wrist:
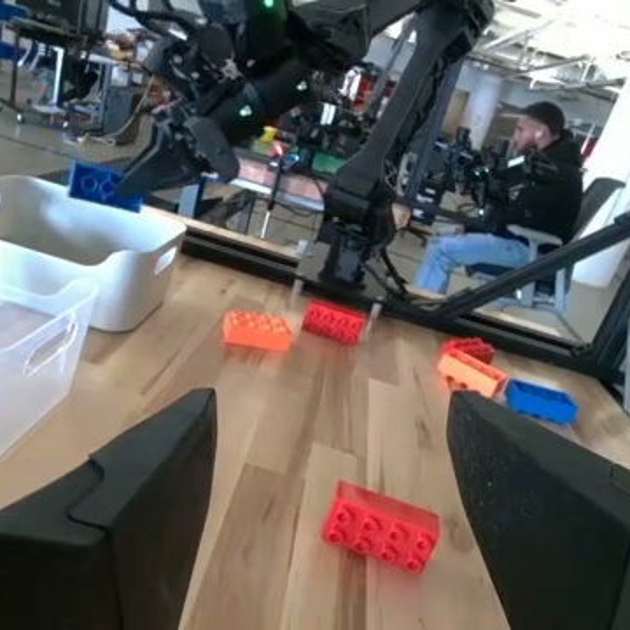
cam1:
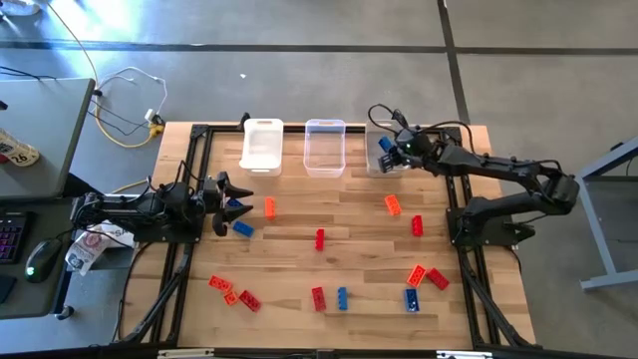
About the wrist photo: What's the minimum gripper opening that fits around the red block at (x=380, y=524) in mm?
36 millimeters.
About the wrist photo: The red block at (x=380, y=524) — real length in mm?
63 millimeters.
